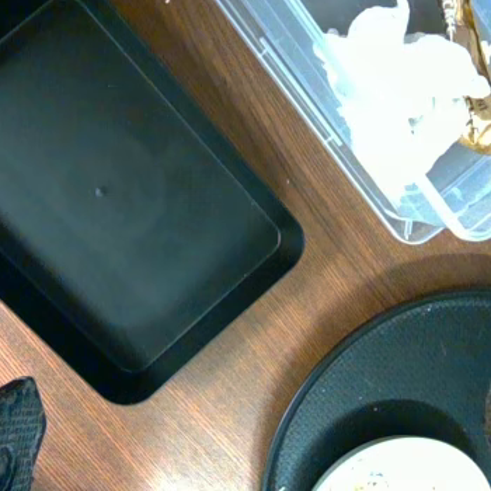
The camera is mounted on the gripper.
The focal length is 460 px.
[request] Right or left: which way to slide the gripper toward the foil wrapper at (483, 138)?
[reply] right
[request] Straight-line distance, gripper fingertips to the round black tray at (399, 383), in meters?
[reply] 0.337 meters
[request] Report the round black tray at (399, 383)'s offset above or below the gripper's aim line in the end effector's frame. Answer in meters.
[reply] down 0.216 meters
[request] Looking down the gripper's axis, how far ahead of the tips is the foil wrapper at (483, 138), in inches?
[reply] 11.6 inches
